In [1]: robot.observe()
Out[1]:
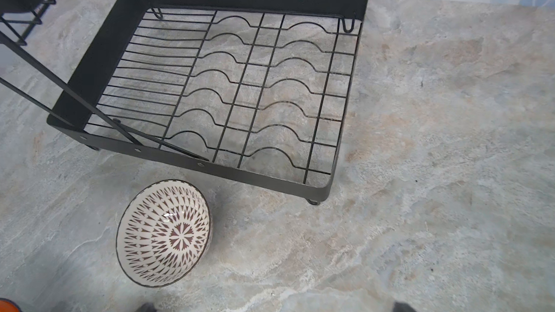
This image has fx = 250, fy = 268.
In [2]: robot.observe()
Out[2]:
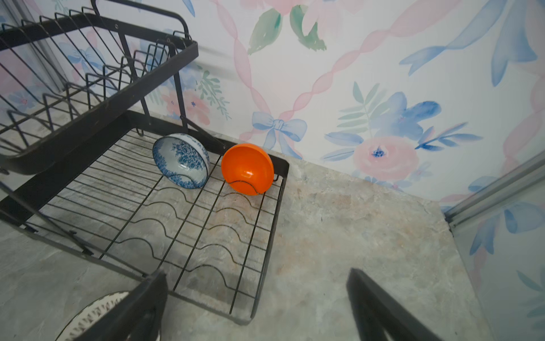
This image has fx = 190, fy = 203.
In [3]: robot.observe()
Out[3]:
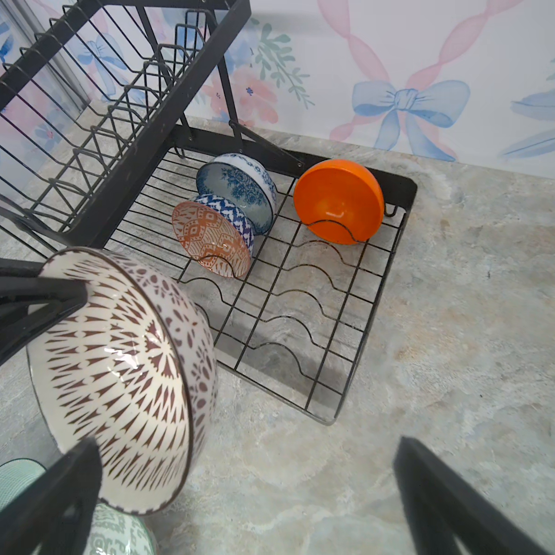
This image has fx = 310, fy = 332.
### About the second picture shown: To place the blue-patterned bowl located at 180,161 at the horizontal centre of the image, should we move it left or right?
right

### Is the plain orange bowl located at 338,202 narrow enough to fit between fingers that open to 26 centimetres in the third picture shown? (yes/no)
Yes

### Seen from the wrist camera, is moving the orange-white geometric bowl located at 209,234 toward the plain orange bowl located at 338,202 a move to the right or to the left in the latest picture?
right

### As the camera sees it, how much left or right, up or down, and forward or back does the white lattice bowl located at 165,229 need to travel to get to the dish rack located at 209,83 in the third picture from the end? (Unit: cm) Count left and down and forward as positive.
[-3.7, -20.8, 7.8]

